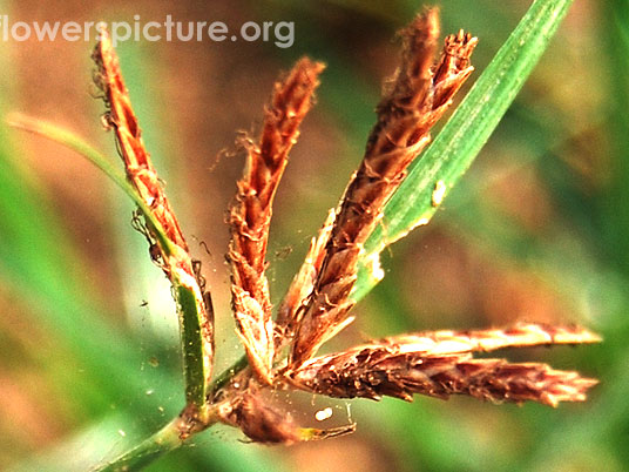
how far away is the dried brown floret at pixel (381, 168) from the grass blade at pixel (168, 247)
1.1 cm

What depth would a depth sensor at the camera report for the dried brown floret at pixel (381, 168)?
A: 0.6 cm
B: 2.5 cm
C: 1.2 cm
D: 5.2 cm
D

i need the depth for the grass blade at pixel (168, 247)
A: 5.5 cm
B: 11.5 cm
A

